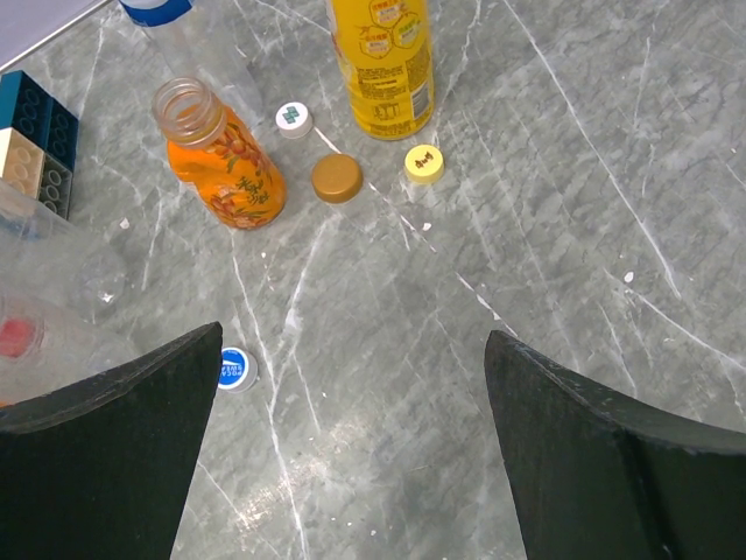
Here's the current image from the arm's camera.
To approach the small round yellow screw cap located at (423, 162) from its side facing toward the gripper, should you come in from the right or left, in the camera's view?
Left
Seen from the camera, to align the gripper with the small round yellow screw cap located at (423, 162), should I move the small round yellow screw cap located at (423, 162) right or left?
Left
